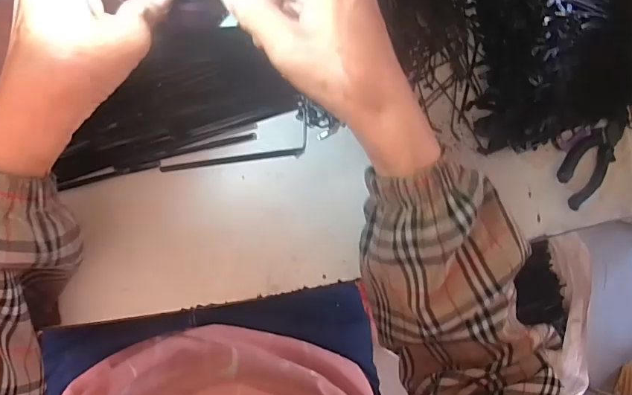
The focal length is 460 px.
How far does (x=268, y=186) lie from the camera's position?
32.0 centimetres

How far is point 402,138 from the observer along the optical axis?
236mm

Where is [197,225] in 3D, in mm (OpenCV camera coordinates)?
(-80, 19, 304)

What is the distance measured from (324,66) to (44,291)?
0.687ft

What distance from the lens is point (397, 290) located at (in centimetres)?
27.1

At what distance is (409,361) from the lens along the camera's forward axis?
1.062 ft

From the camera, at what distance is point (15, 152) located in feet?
0.52

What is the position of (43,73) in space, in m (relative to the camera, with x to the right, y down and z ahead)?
(-0.109, -0.055, 0.160)

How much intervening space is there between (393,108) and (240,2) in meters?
0.10

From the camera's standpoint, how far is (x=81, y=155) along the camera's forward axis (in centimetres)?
28.6

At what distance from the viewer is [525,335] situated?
0.26 m

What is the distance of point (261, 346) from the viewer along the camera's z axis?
1.300 ft

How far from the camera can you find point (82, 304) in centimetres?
27.8

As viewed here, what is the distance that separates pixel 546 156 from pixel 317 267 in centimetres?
25.2

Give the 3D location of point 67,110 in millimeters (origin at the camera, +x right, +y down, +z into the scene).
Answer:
(-106, -41, 176)
